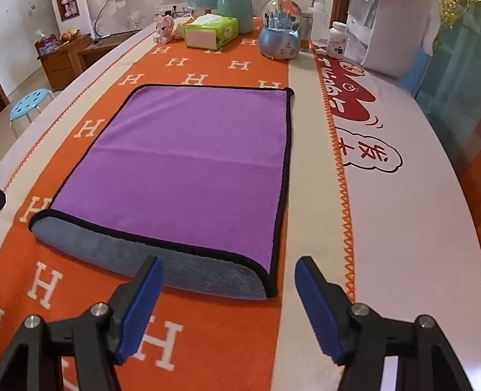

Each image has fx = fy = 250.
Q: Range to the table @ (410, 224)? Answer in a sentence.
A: The camera is separated from the table @ (410, 224) by 10.4 in.
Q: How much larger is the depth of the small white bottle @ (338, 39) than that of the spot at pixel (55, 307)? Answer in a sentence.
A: Taking the spot at pixel (55, 307) as the reference, the small white bottle @ (338, 39) is farther away by 12.8 in.
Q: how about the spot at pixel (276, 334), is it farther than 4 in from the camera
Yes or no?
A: yes
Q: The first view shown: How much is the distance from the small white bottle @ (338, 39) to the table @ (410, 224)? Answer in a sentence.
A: From the small white bottle @ (338, 39) to the table @ (410, 224) it is 20.0 in.
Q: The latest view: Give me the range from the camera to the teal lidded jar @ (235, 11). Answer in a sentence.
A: The teal lidded jar @ (235, 11) lies at roughly 22.2 in from the camera.
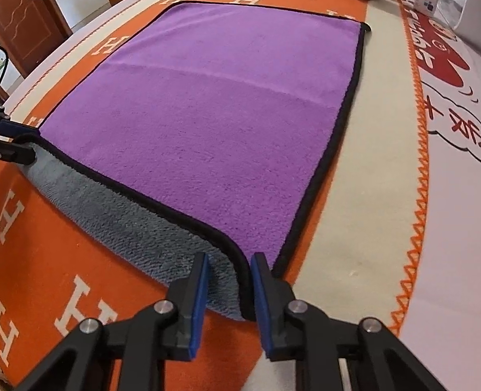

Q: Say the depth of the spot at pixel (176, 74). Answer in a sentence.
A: Seen from the camera, the spot at pixel (176, 74) lies at a depth of 8.3 in.
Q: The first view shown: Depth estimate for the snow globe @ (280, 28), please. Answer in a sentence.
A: In camera coordinates, the snow globe @ (280, 28) has a depth of 18.3 in.
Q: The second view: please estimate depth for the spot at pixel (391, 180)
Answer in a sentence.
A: In camera coordinates, the spot at pixel (391, 180) has a depth of 5.9 in.
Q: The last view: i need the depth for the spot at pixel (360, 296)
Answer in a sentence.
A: Measured from the camera, the spot at pixel (360, 296) is 4.8 in away.
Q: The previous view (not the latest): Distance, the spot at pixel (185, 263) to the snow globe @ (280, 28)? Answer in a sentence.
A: Between the spot at pixel (185, 263) and the snow globe @ (280, 28), the distance is 20.8 in.
